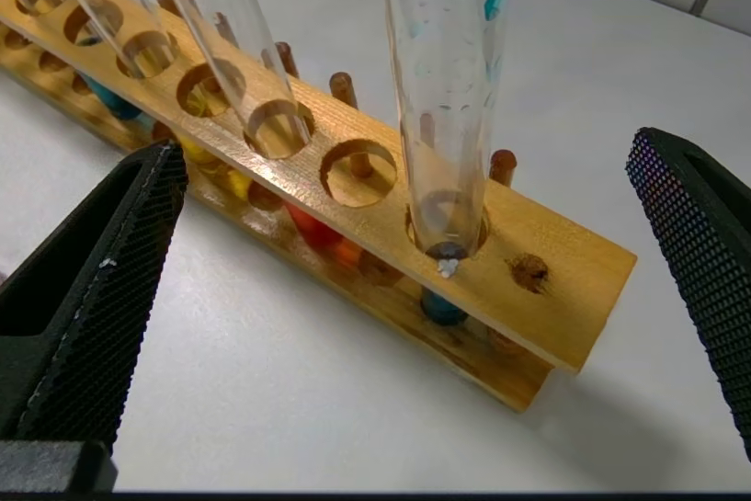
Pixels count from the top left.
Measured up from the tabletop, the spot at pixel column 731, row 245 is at 14.5 centimeters.
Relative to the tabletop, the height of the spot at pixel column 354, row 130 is 8.8 centimeters.
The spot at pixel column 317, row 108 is 8.8 centimeters above the tabletop.
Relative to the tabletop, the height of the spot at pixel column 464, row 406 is 0.0 centimeters.
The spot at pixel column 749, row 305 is 14.5 centimeters above the tabletop.
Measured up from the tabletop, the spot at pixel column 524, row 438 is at 0.0 centimeters.
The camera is 23.4 centimeters above the tabletop.
